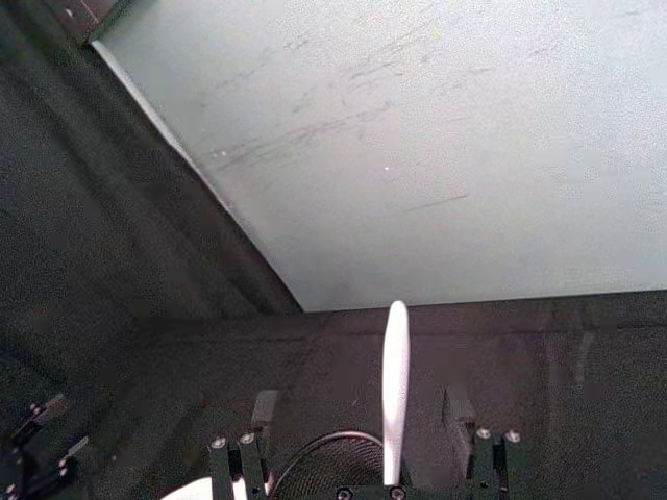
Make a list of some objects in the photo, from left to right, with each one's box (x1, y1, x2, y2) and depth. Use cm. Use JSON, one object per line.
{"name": "black curtain", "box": [0, 1, 300, 436], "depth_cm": 84.7}
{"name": "black mesh cup", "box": [269, 430, 382, 500], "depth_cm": 24.8}

